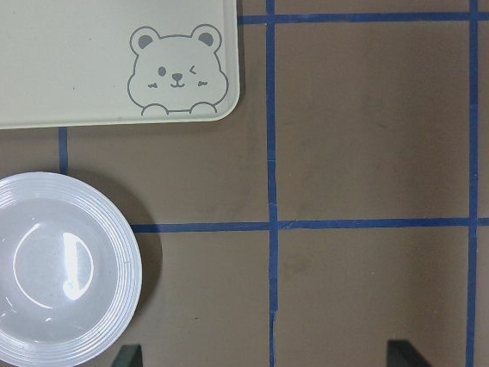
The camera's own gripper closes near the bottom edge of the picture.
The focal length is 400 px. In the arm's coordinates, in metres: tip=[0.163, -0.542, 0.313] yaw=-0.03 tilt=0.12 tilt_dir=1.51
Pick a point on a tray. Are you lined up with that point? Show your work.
Tray: pixel (55, 62)
Spot straight below the gripper: (243, 257)
Gap right in the picture ≈ -0.213 m
Gap up in the picture ≈ 0.231 m
Picture right, in the arm's axes = (cos(yaw), sin(yaw)) = (cos(-0.03), sin(-0.03)) = (1.000, -0.030)
Picture up, in the arm's axes = (-sin(yaw), cos(yaw)) = (0.030, 1.000)
Move = gap right × picture right + gap up × picture up = -0.213 × (1.000, -0.030) + 0.231 × (0.030, 1.000) = (-0.206, 0.237) m
New position = tip + move = (0.163, -0.542) + (-0.206, 0.237) = (-0.043, -0.305) m
Length of the move = √((-0.206)² + 0.237²) = 0.314 m
Lined up (within 0.02 m)? 0.314 ≥ 0.02, so no
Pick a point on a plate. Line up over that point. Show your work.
Plate: pixel (47, 256)
Spot straight below the gripper: (243, 257)
Gap right in the picture ≈ -0.230 m
Gap up in the picture ≈ 0.006 m
Picture right, in the arm's axes = (cos(yaw), sin(yaw)) = (cos(-0.03), sin(-0.03)) = (1.000, -0.030)
Picture up, in the arm's axes = (-sin(yaw), cos(yaw)) = (0.030, 1.000)
Move = gap right × picture right + gap up × picture up = -0.230 × (1.000, -0.030) + 0.006 × (0.030, 1.000) = (-0.230, 0.013) m
New position = tip + move = (0.163, -0.542) + (-0.230, 0.013) = (-0.067, -0.529) m
Length of the move = √((-0.230)² + 0.013²) = 0.230 m
Lined up before the move (within 0.02 m)? 0.230 ≥ 0.02, so no
